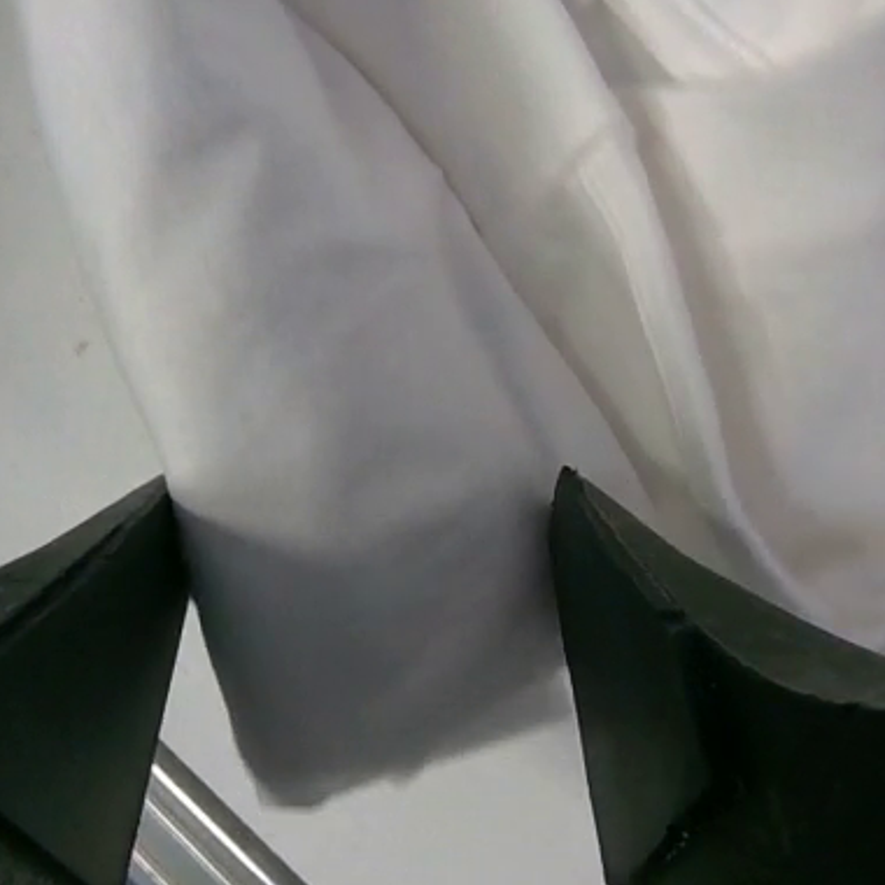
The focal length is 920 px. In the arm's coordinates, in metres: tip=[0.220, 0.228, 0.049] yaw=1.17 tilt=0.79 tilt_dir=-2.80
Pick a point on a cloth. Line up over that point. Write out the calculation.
Cloth: at (387, 343)
Where the gripper would land: (372, 495)
Gap right in the image ≈ 0.007 m
Gap up in the image ≈ 0.028 m
Image right, in the arm's axes = (cos(yaw), sin(yaw)) = (cos(1.17), sin(1.17)) = (0.390, 0.921)
Image up, in the arm's axes = (-sin(yaw), cos(yaw)) = (-0.921, 0.390)
Move = gap right × image right + gap up × image up = 0.007 × (0.390, 0.921) + 0.028 × (-0.921, 0.390) = (-0.023, 0.017) m
Goal = tip + move = (0.220, 0.228) + (-0.023, 0.017) = (0.197, 0.245) m
Length of the move = √((-0.023)² + 0.017²) = 0.029 m
Lined up before moving (within 0.02 m)? 0.029 ≥ 0.02, so no
